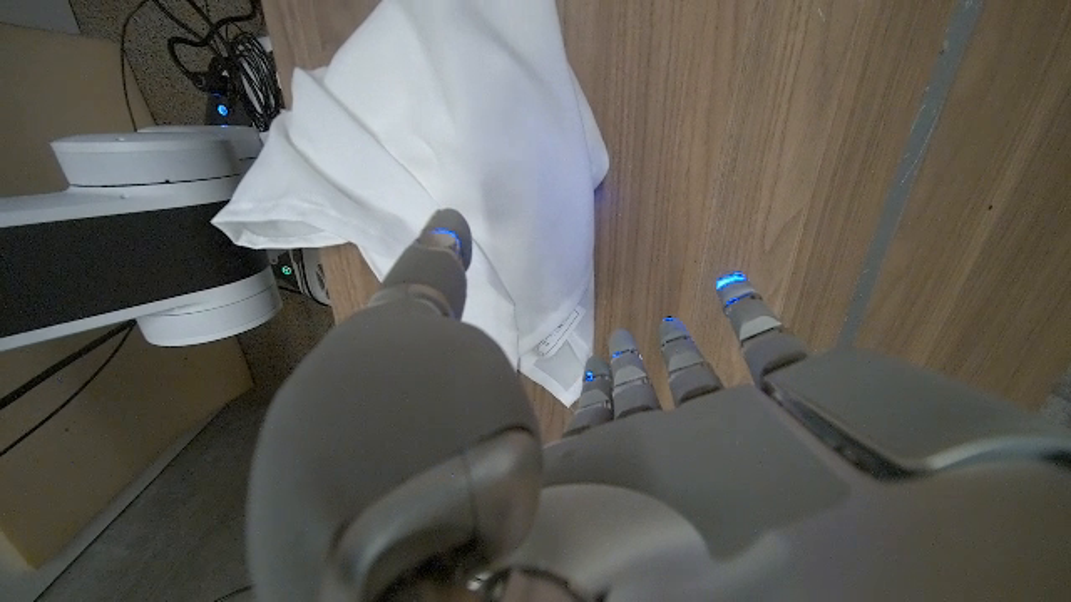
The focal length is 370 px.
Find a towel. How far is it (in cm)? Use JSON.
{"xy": [452, 151], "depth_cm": 21.8}
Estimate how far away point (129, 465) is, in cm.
98.8
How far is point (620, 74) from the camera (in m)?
0.26
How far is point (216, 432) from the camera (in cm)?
121.4
